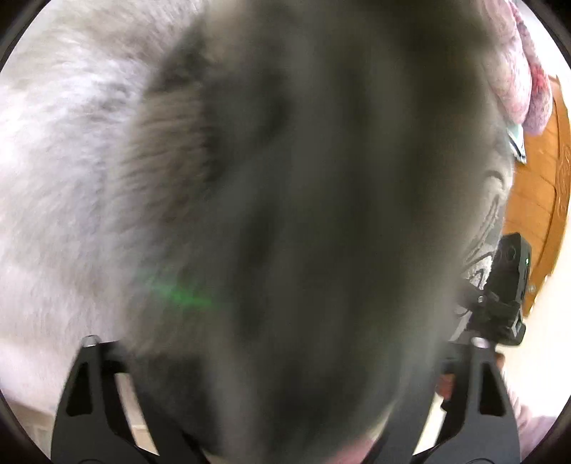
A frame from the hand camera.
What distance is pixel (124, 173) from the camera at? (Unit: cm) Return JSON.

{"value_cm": 10.1}

